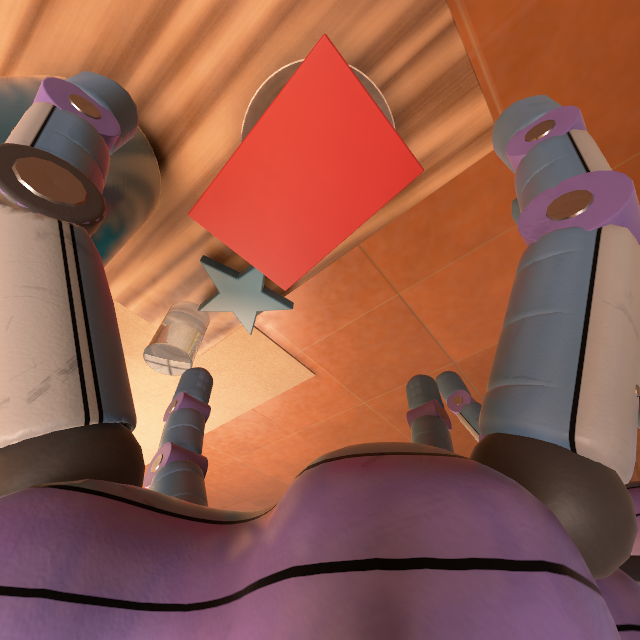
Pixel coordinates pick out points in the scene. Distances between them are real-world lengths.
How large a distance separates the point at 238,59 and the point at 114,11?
126 millimetres

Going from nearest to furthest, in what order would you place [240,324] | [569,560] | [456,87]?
[569,560] < [456,87] < [240,324]

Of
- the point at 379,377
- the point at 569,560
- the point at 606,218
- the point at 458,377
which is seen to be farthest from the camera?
the point at 379,377

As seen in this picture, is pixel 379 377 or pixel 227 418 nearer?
pixel 379 377

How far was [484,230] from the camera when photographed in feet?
3.731

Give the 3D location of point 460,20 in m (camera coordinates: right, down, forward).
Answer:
(0.348, -0.741, 0.782)

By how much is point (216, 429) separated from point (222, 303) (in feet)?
5.658

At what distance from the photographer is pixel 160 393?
1.757m

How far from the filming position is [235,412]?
6.146 feet

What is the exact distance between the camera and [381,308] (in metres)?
1.372

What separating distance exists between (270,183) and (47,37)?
282mm

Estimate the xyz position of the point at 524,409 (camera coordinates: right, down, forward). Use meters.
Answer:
(0.035, 0.015, 0.053)

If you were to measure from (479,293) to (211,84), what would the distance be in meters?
1.250

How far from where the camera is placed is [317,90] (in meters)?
0.285

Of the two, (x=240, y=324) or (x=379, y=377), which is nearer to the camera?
(x=240, y=324)

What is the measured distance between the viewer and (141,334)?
57.68 inches

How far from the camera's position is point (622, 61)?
83.1 centimetres

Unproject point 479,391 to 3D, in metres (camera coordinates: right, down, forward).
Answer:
(0.882, 0.396, 1.748)

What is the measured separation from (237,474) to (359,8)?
8.825 ft

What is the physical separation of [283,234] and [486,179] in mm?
941

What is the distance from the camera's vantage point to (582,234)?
0.065 meters

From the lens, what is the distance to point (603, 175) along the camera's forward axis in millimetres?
71

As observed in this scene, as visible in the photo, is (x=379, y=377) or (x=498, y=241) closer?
(x=498, y=241)
